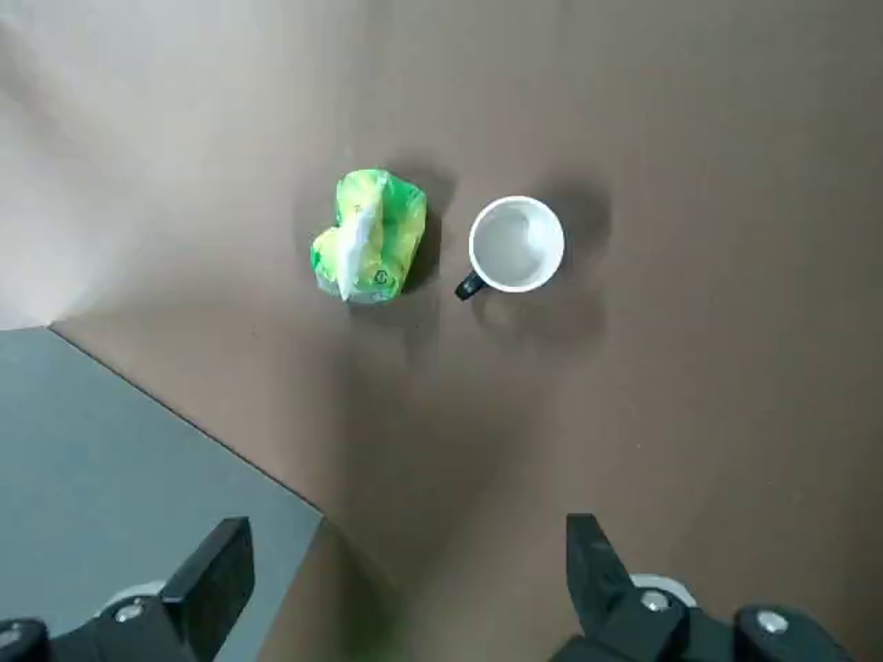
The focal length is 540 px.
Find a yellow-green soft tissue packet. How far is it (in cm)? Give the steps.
Location: (363, 255)
Opposite edges: (344, 299), (393, 175)
Size in the image = sqrt((393 - 344)^2 + (299 - 175)^2) = 133 px
Actual size: about 14.0 cm
Depth = focal length * actual size / size in the image = 540 * 14.0 / 133 = 56.8 cm
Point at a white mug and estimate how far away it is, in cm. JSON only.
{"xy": [516, 237], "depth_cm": 61.2}
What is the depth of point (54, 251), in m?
0.615
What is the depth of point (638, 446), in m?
0.644
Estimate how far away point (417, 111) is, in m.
0.601
